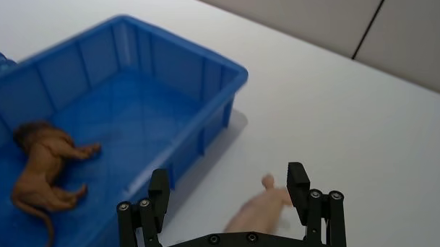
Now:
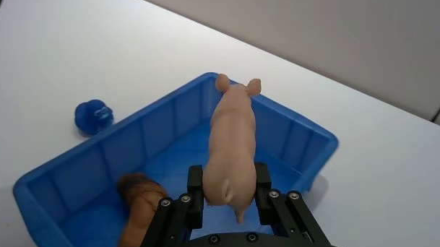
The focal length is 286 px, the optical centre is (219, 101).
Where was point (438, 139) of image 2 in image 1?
[354, 74]
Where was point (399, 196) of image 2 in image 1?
[313, 125]
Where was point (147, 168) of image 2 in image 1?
[56, 119]
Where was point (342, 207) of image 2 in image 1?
[259, 140]
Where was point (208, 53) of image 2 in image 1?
[133, 3]
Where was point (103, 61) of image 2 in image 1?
[11, 15]
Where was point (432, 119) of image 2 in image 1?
[352, 56]
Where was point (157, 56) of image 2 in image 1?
[76, 8]
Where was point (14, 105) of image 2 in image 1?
out of view
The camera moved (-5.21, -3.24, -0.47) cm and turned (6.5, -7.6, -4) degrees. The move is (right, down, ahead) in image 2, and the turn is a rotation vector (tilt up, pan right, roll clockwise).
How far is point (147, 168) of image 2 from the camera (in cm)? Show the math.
Match in image 1: (56, 119)
Lens distortion: small
With the camera's turn undone = (56, 119) rotated by (-6.5, 7.6, 4) degrees = (100, 140)
Shift in x = 100 - 147 = -47 px
Pixels from centre = 100 - 219 = -119 px
Depth = (focal length · move right - pixels from centre · move ahead) / shift = (286 · (-5.21) - (-119) · (-0.47)) / (-47) = (-1490.06 - 55.93) / (-47) = -1545.99 / (-47) = 32.9 cm
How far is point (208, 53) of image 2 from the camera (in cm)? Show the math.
Match in image 1: (133, 3)
Lens distortion: small
With the camera's turn undone = (133, 3) rotated by (-6.5, 7.6, 4) degrees = (180, 36)
Shift in x = 180 - 208 = -28 px
Pixels from centre = 180 - 219 = -39 px
Depth = (focal length · move right - pixels from centre · move ahead) / shift = (286 · (-5.21) - (-39) · (-0.47)) / (-28) = (-1490.06 - 18.33) / (-28) = -1508.39 / (-28) = 53.9 cm
